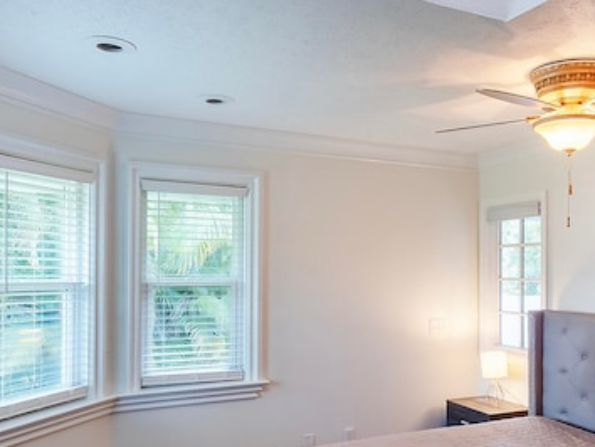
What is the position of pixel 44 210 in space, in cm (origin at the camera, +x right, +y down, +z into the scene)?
(-127, -6, 317)

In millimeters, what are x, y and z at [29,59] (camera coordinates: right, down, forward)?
(-1125, -688, 2697)

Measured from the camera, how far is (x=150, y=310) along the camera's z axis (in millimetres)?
3628

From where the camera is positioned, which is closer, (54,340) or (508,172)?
(54,340)

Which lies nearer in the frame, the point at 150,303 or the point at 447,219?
the point at 150,303

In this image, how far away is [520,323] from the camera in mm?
4144

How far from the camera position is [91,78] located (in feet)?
9.65

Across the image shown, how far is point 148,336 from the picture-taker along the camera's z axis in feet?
11.9

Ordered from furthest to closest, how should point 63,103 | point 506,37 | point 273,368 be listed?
point 273,368, point 63,103, point 506,37

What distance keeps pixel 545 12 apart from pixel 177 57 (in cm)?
147

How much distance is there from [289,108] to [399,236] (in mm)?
1379

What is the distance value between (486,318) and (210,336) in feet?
6.75

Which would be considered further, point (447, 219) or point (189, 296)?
point (447, 219)

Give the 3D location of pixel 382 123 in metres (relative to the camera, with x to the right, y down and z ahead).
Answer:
(0.51, -0.59, 3.60)

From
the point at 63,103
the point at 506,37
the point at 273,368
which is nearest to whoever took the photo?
the point at 506,37

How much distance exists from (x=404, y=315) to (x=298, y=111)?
5.57ft

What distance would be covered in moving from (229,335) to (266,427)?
2.12 feet

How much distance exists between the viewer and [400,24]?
216cm

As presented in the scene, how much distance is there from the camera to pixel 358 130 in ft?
12.5

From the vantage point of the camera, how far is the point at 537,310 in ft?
12.5

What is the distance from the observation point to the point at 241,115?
3.55m

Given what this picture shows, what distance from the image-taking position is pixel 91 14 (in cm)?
220

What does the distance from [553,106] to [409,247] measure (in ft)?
6.22
